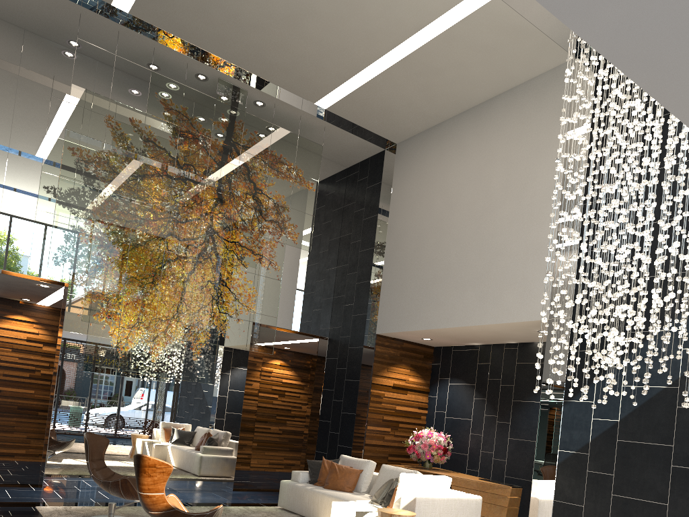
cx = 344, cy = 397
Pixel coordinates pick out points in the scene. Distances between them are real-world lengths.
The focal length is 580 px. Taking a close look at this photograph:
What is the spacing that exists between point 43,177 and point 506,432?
7.35 metres

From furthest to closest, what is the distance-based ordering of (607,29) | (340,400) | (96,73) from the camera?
(340,400)
(96,73)
(607,29)

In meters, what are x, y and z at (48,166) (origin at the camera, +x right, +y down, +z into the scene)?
(-3.96, -3.09, 7.74)

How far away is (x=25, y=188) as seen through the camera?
7601mm

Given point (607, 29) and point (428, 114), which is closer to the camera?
point (607, 29)

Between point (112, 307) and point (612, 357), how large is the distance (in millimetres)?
5863

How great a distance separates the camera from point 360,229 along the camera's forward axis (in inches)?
395

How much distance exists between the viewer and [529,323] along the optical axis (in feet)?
23.4

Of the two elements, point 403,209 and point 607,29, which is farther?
point 403,209

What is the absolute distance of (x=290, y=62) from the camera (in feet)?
25.0

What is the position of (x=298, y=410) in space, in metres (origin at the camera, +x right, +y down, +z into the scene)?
(-1.08, 0.30, 13.58)

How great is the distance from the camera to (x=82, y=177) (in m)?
7.15

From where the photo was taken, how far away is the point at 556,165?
6924 mm

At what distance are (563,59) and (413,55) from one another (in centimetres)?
179

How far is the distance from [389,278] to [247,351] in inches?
102

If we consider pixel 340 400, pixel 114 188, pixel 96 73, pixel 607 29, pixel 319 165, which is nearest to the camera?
pixel 607 29

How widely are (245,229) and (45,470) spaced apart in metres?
4.35

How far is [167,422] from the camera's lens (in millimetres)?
8820

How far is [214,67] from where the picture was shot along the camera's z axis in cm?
791

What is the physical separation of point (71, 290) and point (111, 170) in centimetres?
173

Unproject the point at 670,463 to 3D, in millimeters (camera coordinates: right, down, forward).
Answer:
(3091, 621, 5501)

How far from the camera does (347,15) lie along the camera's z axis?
6587mm

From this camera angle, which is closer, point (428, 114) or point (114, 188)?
point (114, 188)
